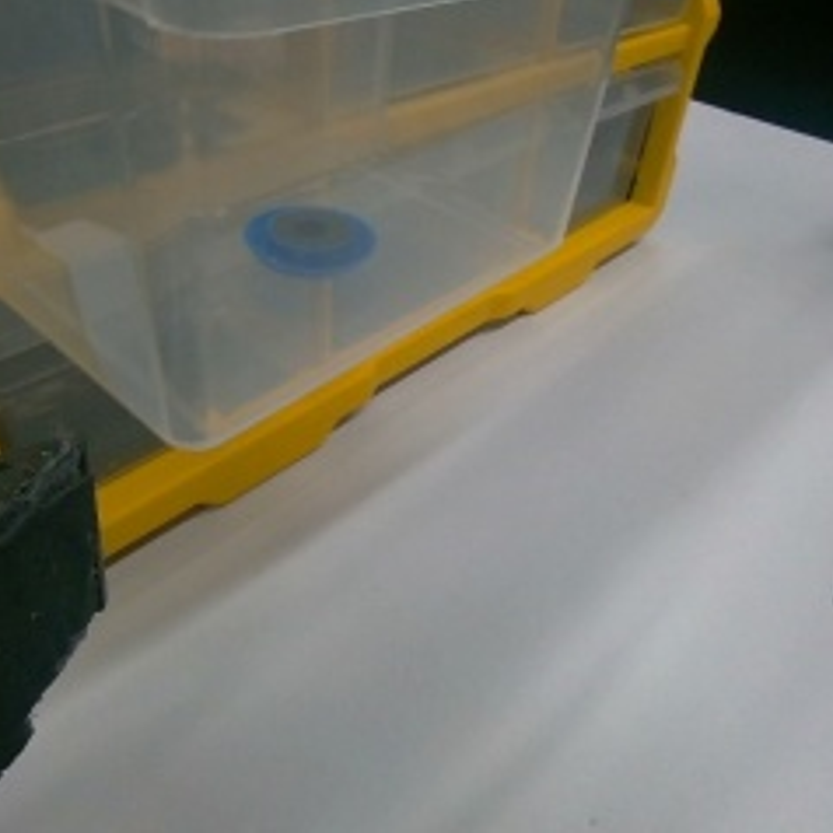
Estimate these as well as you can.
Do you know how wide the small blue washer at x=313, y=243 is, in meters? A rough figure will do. 0.01 m
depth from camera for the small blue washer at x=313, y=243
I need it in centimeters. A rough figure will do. 12 cm
